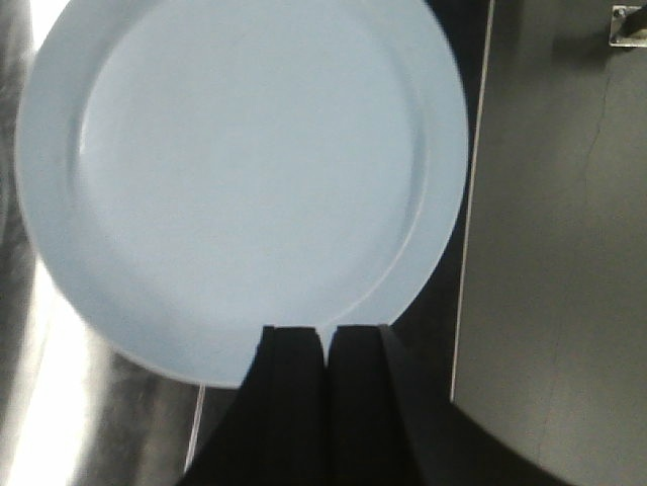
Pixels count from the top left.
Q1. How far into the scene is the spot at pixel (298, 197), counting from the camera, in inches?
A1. That's 9.1 in.

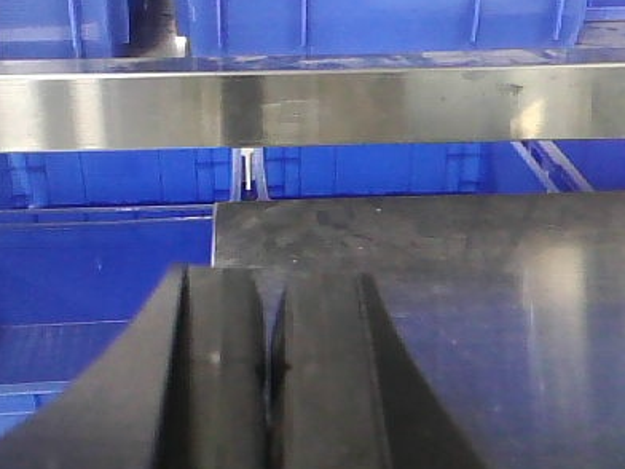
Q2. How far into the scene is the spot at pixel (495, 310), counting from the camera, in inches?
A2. That's 19.4 in.

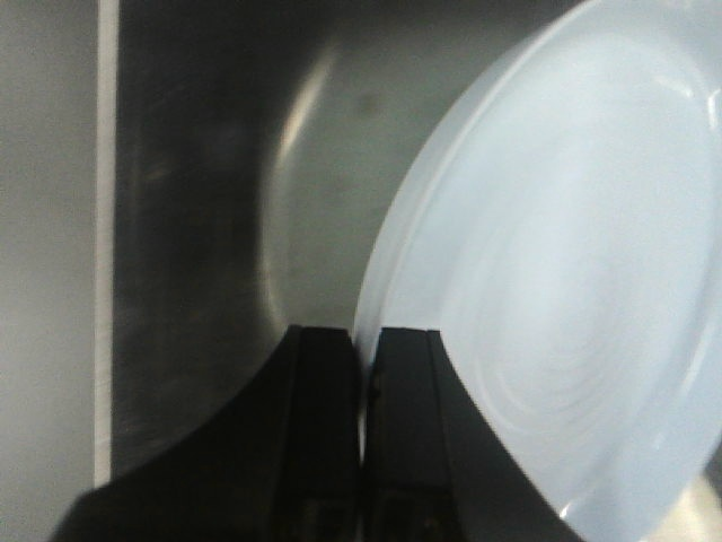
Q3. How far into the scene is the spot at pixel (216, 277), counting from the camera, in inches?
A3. That's 6.9 in.

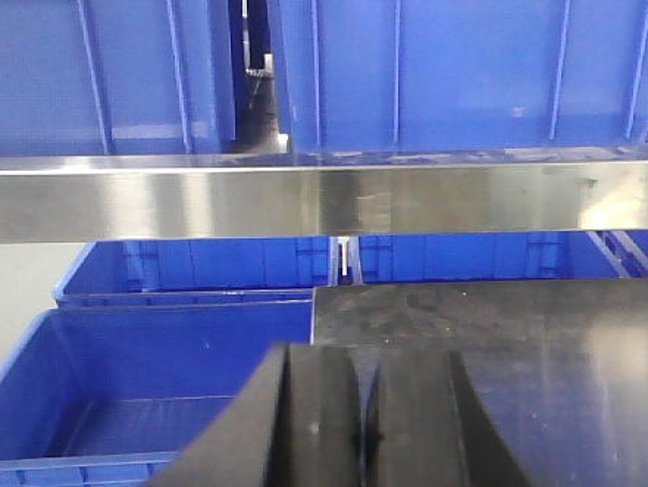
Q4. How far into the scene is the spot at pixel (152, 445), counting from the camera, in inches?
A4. That's 41.6 in.

